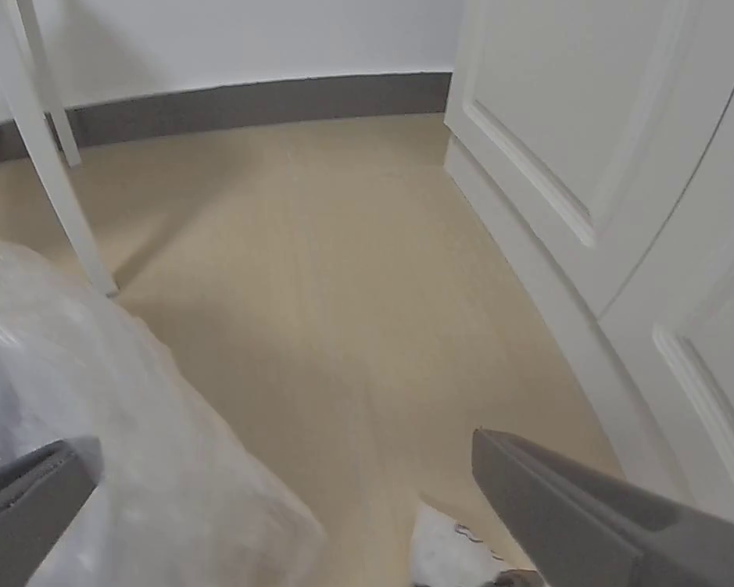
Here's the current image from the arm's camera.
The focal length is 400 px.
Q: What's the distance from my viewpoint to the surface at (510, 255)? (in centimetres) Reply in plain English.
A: The surface at (510, 255) sits 55.2cm from the camera.
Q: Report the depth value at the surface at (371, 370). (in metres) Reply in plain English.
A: From the lens, the surface at (371, 370) is about 0.437m away.
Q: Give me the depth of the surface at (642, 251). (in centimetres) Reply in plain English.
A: The surface at (642, 251) has a depth from the camera of 32.4cm.
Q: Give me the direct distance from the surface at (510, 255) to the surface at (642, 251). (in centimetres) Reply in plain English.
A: The surface at (510, 255) and the surface at (642, 251) sit about 23.3cm from each other.
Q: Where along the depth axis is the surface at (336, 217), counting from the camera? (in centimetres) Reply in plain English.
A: Measured from the camera, the surface at (336, 217) is 58.3cm away.
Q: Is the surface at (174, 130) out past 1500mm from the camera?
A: nope
